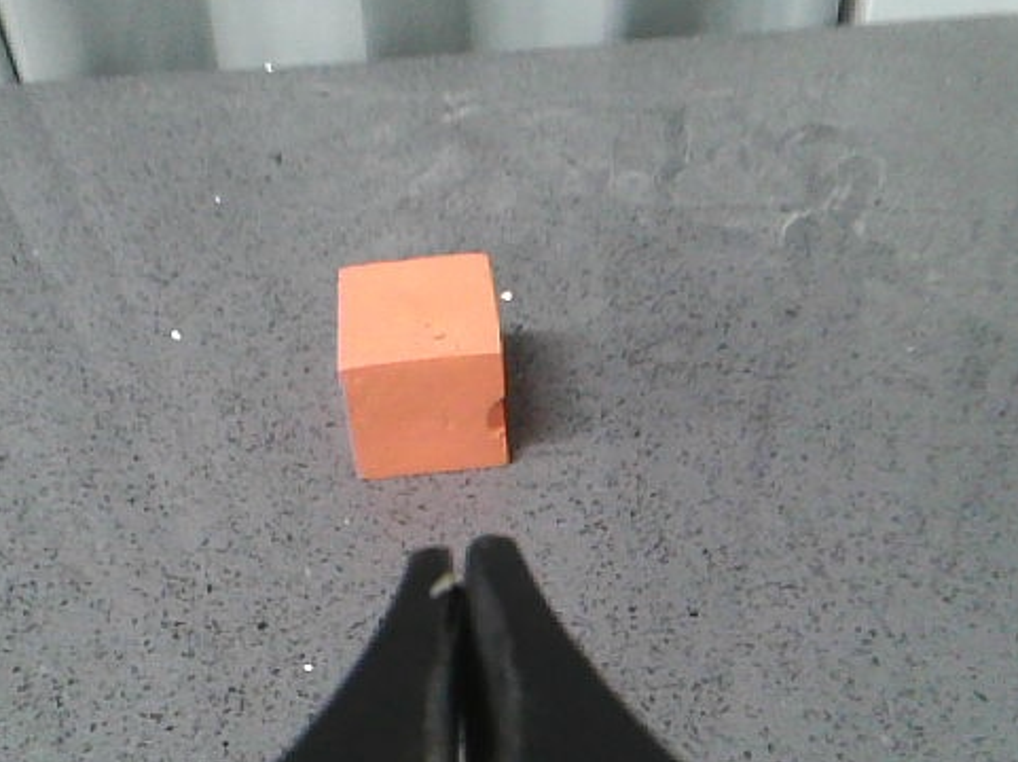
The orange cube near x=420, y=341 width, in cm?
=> 5.9
